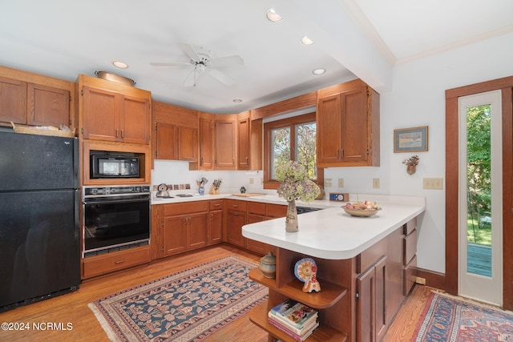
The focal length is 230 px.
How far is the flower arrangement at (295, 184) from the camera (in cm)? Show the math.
Endpoints: (277, 190), (320, 190)
Actual size ~ 25.6 cm
Apparent size = 320 - 277 = 43 px
Depth = focal length * actual size / apparent size = 230 * 25.6 / 43 = 136.9 cm
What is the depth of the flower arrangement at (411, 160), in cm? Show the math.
Endpoints: (402, 163), (418, 155)
Actual size ~ 19.7 cm
Apparent size = sqrt((418 - 402)**2 + (163 - 155)**2) = 18 px
Depth = focal length * actual size / apparent size = 230 * 19.7 / 18 = 251.7 cm
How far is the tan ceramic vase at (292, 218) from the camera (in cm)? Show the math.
Endpoints: (291, 200), (291, 232)
Actual size ~ 19.7 cm
Apparent size = 232 - 200 = 32 px
Depth = focal length * actual size / apparent size = 230 * 19.7 / 32 = 141.6 cm
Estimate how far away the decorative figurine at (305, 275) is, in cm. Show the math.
Endpoints: (304, 257), (309, 292)
Actual size ~ 19.6 cm
Apparent size = sqrt((309 - 304)**2 + (292 - 257)**2) = 35 px
Depth = focal length * actual size / apparent size = 230 * 19.6 / 35 = 128.8 cm
